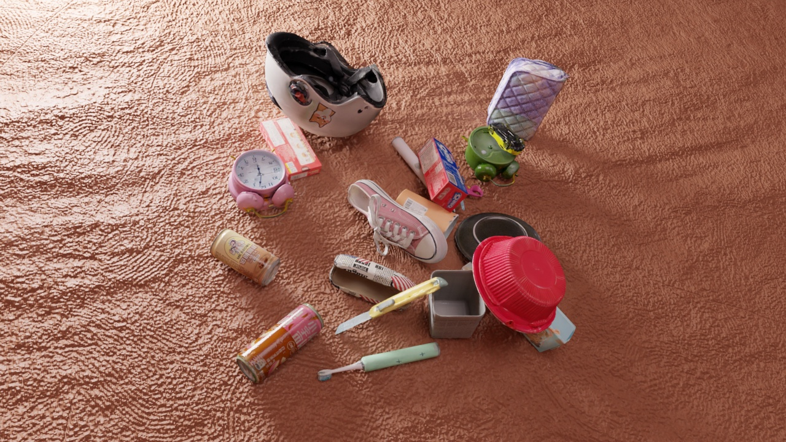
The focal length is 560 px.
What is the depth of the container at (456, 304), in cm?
101.6
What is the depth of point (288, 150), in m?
1.181
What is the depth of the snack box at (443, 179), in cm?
118.0
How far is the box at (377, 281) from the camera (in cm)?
103.9
